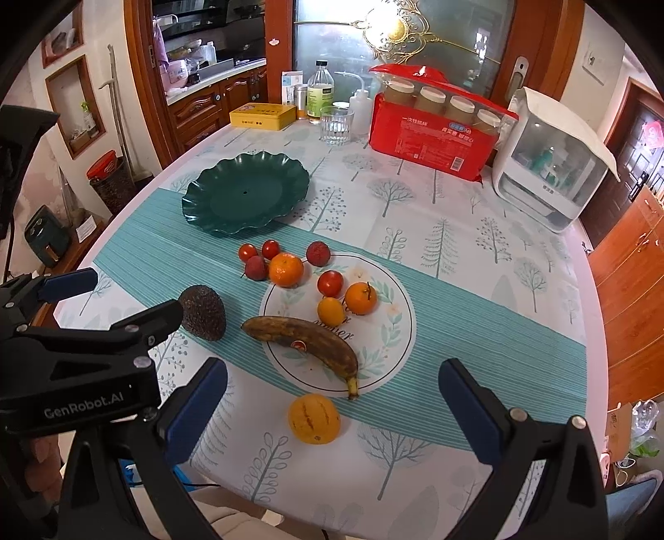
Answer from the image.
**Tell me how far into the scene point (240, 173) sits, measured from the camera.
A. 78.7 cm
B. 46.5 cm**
B.

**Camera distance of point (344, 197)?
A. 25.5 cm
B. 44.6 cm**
B.

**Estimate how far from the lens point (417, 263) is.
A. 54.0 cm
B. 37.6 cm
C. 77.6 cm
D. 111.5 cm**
B.

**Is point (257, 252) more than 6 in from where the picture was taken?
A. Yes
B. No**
A.

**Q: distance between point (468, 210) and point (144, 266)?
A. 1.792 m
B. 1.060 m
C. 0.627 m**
C.

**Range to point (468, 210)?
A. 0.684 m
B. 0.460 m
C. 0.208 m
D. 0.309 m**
B.

